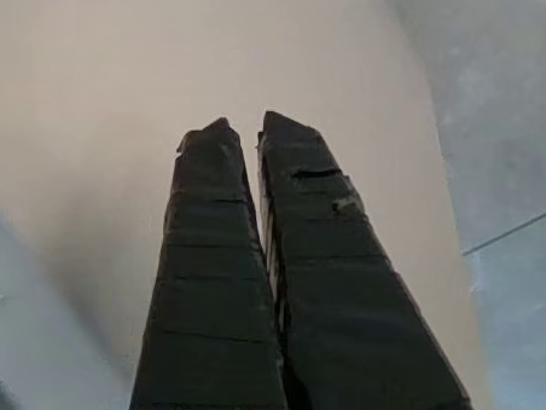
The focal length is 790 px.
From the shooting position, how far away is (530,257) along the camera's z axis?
94.2 centimetres

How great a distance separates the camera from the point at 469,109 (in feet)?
2.88

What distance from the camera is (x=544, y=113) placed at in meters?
0.88

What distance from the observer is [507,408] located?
1.04 meters
